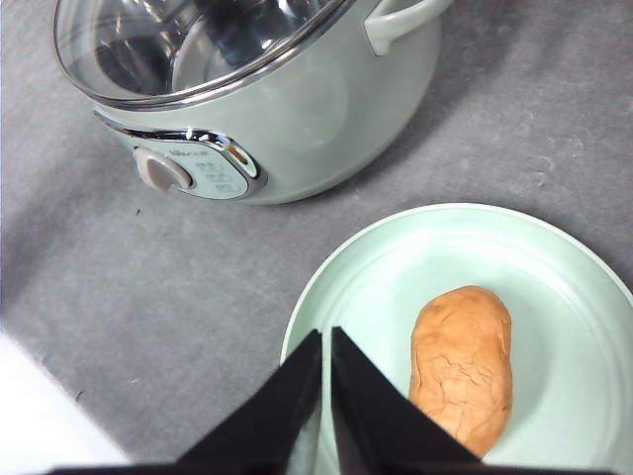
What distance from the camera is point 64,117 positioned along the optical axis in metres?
0.498

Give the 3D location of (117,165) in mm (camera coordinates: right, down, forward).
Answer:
(-202, -69, 437)

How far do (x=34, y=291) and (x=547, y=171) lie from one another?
0.437m

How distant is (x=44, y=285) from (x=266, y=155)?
10.89 inches

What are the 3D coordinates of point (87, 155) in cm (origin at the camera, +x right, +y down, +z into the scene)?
(-24.2, -8.2, 45.9)

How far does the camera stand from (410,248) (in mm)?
293

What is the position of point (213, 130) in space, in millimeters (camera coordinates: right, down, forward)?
(-62, -59, 247)

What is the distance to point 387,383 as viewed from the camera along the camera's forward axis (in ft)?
0.305

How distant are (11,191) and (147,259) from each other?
22.1 cm

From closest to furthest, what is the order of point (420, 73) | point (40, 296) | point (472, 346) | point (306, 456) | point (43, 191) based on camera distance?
point (306, 456), point (472, 346), point (420, 73), point (40, 296), point (43, 191)

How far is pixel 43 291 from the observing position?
0.406 m

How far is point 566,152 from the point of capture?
11.56 inches

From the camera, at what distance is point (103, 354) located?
357 mm

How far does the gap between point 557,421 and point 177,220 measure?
31.1 centimetres

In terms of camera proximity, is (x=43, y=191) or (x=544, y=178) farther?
(x=43, y=191)

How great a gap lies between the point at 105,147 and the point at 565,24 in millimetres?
423

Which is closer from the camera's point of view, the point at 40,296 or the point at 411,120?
the point at 411,120

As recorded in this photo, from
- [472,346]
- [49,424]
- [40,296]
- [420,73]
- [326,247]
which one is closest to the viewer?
[472,346]

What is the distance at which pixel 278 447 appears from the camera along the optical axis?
0.231 ft

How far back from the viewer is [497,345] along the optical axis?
21.4 cm

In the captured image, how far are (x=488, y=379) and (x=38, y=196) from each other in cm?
46.0

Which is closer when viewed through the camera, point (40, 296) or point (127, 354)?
point (127, 354)

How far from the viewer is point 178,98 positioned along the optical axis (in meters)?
0.233
